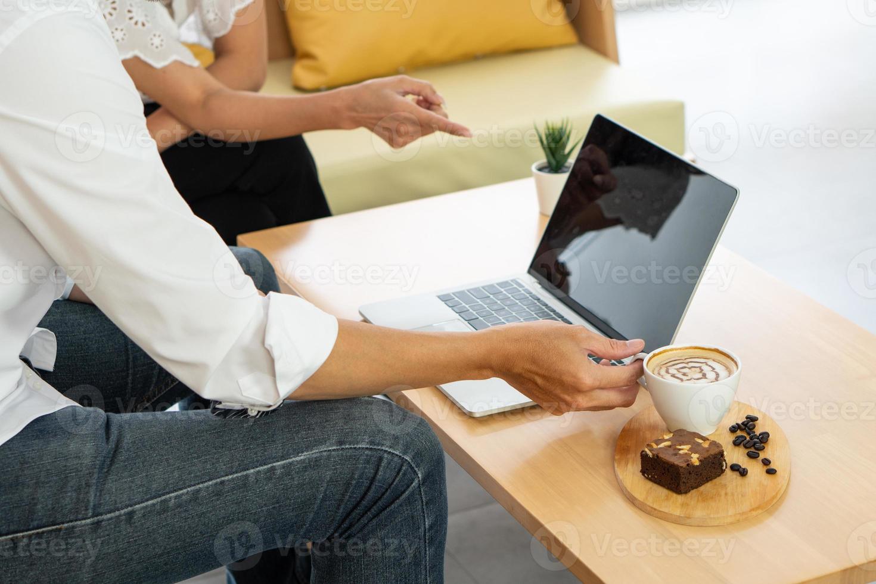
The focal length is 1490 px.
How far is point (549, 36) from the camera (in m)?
3.081
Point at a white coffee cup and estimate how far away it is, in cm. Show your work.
Position in the image: (691, 395)
Edges: (639, 380), (732, 404)
Apparent size = sqrt((732 - 639)^2 + (404 - 380)^2) = 96 px
Real size ≈ 9.3 cm
Depth = focal length * real size / apparent size = 1490 * 9.3 / 96 = 144.3 cm
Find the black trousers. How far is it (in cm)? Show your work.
Position in the image: (246, 182)
Edges: (165, 166), (325, 198)
Apparent size = sqrt((325 - 165)^2 + (198 - 166)^2) = 163 px
Real size ≈ 25.7 cm
Depth = focal length * real size / apparent size = 1490 * 25.7 / 163 = 234.9 cm
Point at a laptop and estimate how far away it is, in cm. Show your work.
Position in the image: (590, 257)
Edges: (441, 386), (717, 179)
Apparent size = sqrt((717 - 441)^2 + (386 - 179)^2) = 345 px
Real size ≈ 39.5 cm
Depth = focal length * real size / apparent size = 1490 * 39.5 / 345 = 170.6 cm
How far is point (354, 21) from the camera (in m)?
2.883
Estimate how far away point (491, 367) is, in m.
1.469
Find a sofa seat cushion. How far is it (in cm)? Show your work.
Position in the image: (490, 125)
Edges: (319, 164), (676, 101)
Apparent size = sqrt((676 - 319)^2 + (164 - 101)^2) = 363 px
Real size ≈ 64.8 cm
Depth = focal length * real size / apparent size = 1490 * 64.8 / 363 = 266.0 cm
